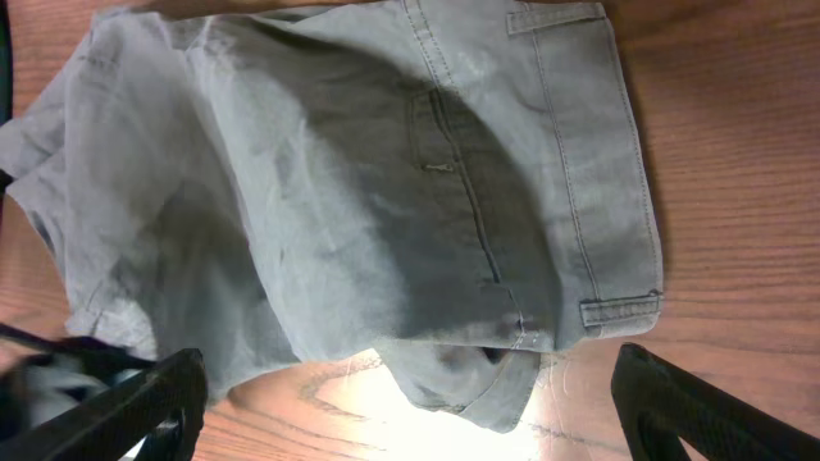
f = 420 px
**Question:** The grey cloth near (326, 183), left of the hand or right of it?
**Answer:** Left.

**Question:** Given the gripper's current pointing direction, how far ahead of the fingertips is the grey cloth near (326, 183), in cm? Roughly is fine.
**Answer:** 11 centimetres.

